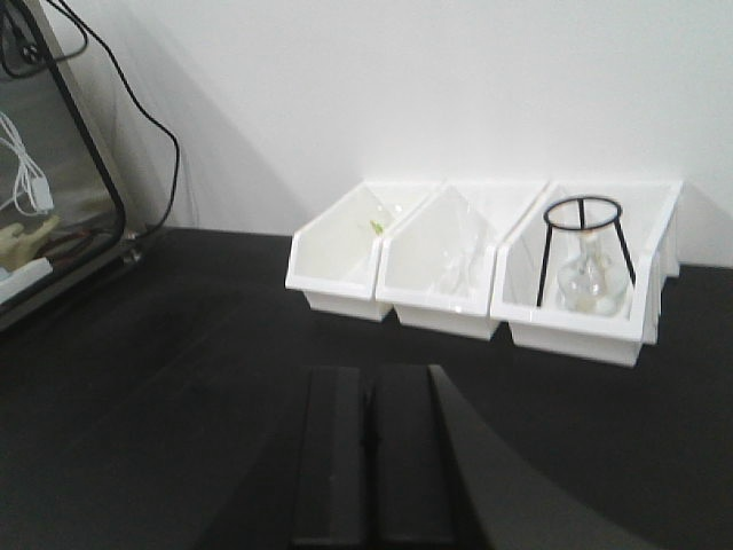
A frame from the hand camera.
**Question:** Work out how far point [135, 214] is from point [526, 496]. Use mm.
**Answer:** Approximately 1235 mm

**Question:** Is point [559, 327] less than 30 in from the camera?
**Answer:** Yes

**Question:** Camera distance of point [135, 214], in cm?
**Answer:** Approximately 119.4 cm

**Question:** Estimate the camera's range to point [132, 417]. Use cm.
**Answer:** Approximately 73.3 cm

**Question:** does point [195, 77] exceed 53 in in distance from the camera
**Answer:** No

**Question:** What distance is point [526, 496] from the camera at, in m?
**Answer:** Approximately 0.074 m

